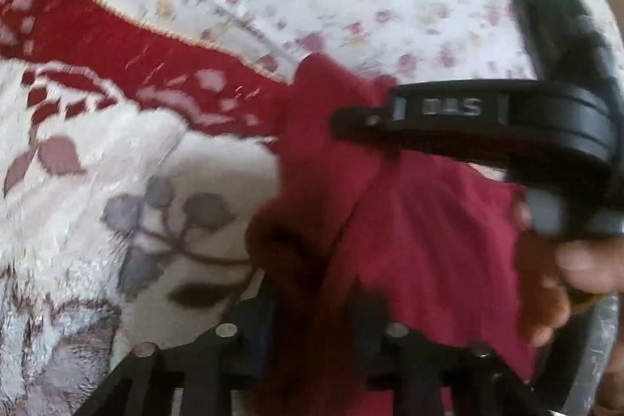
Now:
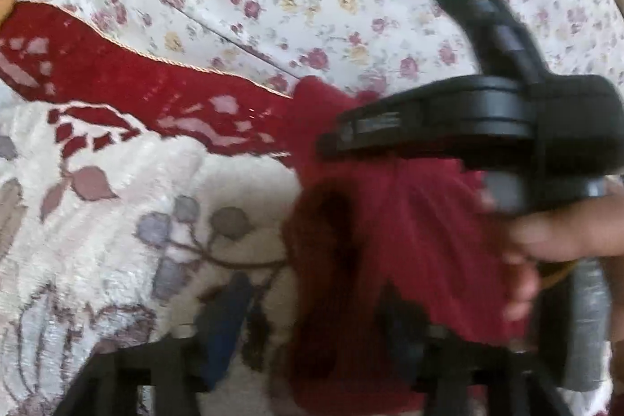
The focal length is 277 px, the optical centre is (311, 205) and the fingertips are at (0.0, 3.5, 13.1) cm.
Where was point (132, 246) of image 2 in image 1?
[97, 231]
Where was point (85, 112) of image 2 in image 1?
[62, 75]
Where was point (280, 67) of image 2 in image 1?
[273, 47]
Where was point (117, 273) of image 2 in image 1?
[80, 262]
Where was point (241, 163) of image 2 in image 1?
[222, 145]
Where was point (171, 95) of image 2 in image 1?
[156, 65]
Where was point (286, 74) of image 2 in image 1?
[278, 54]
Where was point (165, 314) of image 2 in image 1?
[133, 311]
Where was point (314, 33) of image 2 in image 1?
[315, 16]
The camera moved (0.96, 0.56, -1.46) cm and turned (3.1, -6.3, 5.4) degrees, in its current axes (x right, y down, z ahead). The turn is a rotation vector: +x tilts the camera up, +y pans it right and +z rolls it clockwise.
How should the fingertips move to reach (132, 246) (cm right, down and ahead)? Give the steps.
In image 1: (97, 231)
Lens distortion: too large to triangulate
Estimated depth ~ 13.1 cm
Right of the camera ~ -10.1 cm
Down from the camera ~ 2.3 cm
From the fingertips = (right, down, depth) - fingertips = (-10.1, 2.3, 13.1) - (0.0, 3.5, 13.1) = (-10.1, -1.2, 0.0) cm
Is that point where the fingertips would close? no
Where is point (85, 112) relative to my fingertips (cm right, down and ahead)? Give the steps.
In image 1: (62, 75)
Lens distortion: too large to triangulate
Estimated depth ~ 19.7 cm
Right of the camera ~ -22.8 cm
Down from the camera ~ -9.3 cm
From the fingertips = (right, down, depth) - fingertips = (-22.8, -9.3, 19.7) - (0.0, 3.5, 13.1) = (-22.8, -12.8, 6.6) cm
Is that point where the fingertips would close? no
